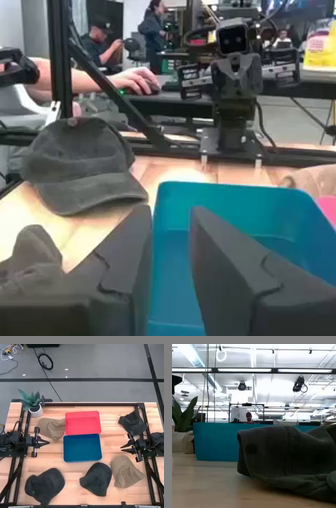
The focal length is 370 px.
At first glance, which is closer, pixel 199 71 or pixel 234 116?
pixel 199 71

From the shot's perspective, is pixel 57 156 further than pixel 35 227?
Yes

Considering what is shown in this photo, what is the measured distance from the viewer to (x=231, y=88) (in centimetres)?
58.1

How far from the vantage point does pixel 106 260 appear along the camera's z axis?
69 millimetres

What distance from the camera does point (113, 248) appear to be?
0.243 feet

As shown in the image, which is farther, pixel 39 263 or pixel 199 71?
pixel 199 71

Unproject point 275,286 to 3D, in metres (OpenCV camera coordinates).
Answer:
(0.018, 0.020, 0.064)

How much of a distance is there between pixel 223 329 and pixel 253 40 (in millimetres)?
562

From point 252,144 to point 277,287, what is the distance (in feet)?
2.384

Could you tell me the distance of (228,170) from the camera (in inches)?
28.25

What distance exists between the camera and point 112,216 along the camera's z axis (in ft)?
1.757

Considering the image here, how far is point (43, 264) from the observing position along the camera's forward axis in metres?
0.345

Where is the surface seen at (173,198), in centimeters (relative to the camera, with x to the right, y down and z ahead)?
(0.5, 3.8, 47.5)

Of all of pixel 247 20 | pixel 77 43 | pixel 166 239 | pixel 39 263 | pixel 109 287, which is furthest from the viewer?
pixel 77 43

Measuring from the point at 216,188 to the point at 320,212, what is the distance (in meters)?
0.125

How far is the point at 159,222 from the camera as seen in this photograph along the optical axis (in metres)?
0.475

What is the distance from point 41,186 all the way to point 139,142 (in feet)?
0.993

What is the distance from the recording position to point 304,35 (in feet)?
3.610

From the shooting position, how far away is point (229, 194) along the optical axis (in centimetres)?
47.3

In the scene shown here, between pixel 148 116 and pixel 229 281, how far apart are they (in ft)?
3.190

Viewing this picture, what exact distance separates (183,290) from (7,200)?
1.105ft

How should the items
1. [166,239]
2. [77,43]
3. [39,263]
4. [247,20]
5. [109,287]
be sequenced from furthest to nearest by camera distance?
[77,43] > [247,20] > [166,239] > [39,263] > [109,287]

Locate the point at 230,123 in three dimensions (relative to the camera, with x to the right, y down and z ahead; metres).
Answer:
(0.126, -0.091, 0.757)
